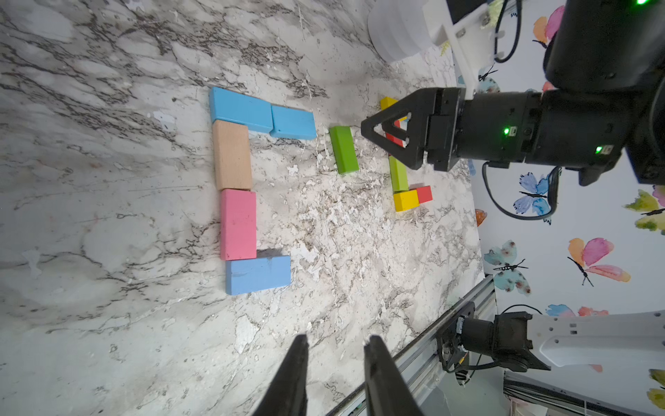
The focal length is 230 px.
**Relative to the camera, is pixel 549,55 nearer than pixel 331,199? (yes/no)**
Yes

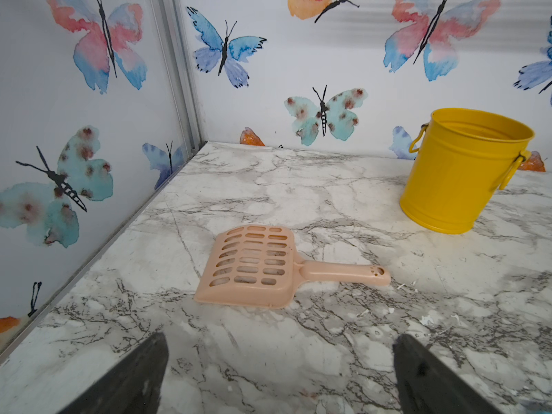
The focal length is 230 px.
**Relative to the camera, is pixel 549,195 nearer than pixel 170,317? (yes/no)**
No

